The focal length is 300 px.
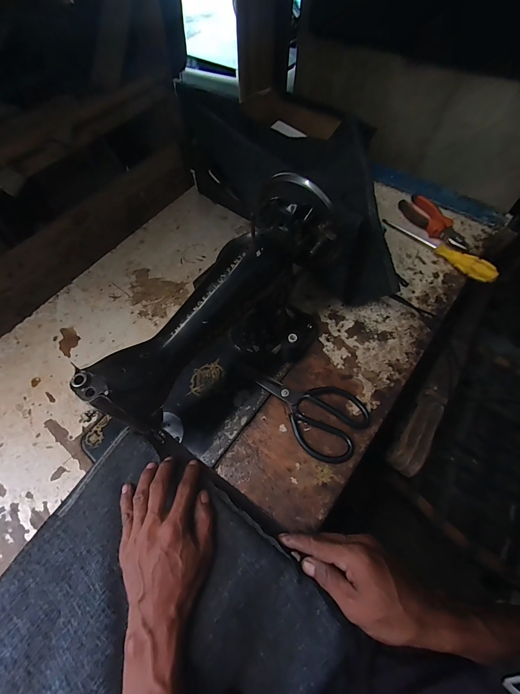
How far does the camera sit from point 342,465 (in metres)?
0.397

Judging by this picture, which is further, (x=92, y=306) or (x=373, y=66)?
(x=373, y=66)

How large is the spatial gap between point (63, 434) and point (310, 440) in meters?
0.356

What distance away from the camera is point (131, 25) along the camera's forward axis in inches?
20.74

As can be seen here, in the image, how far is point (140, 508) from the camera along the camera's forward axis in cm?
34.5

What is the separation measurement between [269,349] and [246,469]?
0.179 metres

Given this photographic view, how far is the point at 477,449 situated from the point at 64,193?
1139 mm

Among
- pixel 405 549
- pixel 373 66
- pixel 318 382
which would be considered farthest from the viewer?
pixel 405 549

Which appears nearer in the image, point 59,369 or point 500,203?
point 59,369

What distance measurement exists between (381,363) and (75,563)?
0.483 meters

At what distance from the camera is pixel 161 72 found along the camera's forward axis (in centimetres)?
59.5

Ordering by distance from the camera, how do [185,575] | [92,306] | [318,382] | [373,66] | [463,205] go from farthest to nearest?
1. [373,66]
2. [463,205]
3. [92,306]
4. [318,382]
5. [185,575]

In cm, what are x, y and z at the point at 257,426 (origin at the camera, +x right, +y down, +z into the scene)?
(-0.4, 11.5, 42.9)

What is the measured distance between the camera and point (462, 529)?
67.4 cm

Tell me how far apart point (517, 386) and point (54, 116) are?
4.156 feet

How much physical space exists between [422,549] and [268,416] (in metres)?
0.846

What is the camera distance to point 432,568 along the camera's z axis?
89.3 centimetres

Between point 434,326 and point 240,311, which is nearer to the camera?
point 240,311

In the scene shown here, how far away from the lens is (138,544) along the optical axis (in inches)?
12.81

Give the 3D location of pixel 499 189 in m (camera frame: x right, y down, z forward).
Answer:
(0.529, -0.348, 0.659)

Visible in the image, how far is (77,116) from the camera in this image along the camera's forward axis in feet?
1.729

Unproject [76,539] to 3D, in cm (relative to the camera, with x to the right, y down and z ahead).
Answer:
(-22.6, 23.8, 36.5)

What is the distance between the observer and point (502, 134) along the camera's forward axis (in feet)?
1.879
